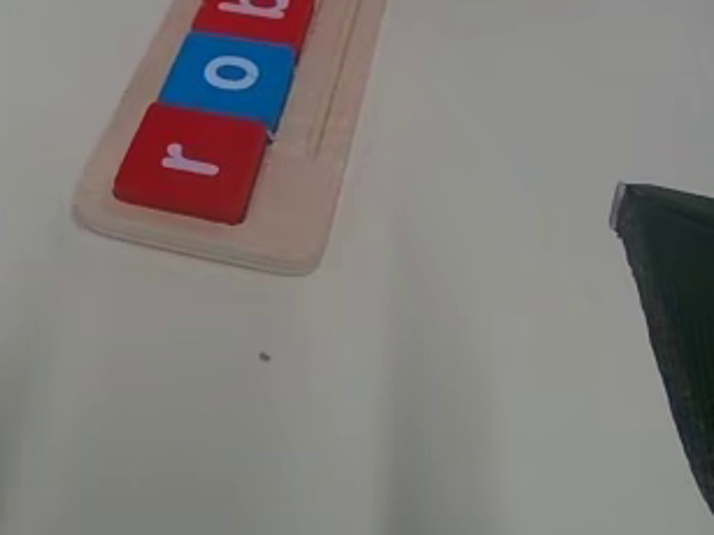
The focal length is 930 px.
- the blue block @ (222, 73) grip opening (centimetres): 3
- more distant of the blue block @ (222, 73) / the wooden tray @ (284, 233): blue block
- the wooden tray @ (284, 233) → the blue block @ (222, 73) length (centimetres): 6
